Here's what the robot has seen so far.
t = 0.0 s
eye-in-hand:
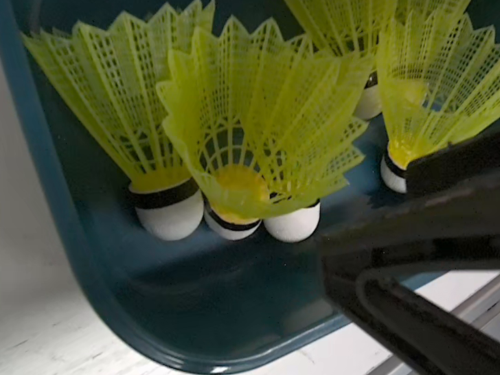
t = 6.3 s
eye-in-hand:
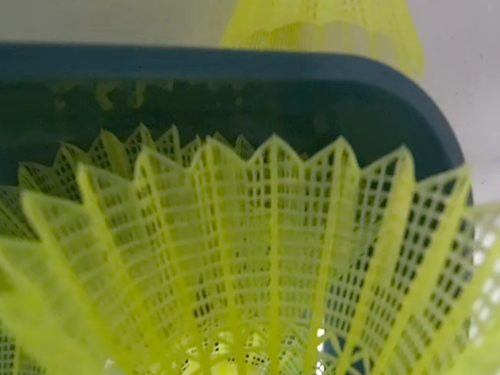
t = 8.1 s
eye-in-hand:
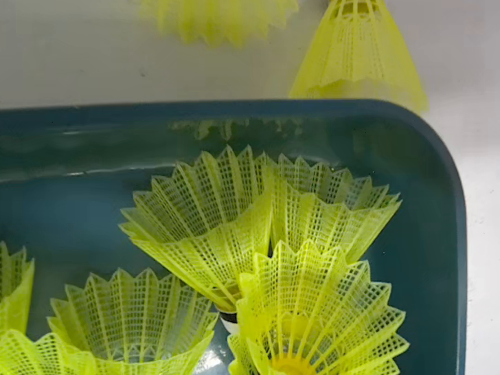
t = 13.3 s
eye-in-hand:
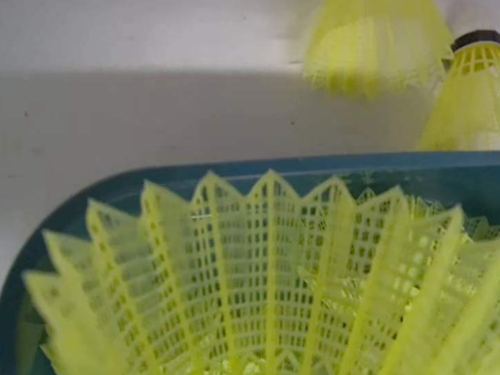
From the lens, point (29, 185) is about 18.7 cm away.
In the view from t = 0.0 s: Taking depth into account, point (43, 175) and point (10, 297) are 7.5 cm apart.
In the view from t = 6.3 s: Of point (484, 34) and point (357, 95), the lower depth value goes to point (357, 95).
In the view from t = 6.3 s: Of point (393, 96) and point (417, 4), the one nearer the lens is point (393, 96).
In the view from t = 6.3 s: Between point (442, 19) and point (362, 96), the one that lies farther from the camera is point (442, 19).
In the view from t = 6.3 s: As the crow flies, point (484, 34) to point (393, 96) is 12.8 cm.
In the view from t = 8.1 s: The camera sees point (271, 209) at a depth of 18.1 cm.
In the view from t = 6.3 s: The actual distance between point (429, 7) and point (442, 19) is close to 0.9 cm.
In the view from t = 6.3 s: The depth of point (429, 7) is 19.8 cm.
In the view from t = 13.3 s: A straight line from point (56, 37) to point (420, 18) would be 14.5 cm long.
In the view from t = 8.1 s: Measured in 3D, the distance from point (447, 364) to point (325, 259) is 7.7 cm.
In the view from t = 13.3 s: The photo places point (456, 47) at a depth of 23.7 cm.
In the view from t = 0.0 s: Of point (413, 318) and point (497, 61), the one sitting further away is point (497, 61).
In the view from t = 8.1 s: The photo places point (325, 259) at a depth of 18.6 cm.
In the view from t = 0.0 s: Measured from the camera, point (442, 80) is 22.5 cm away.
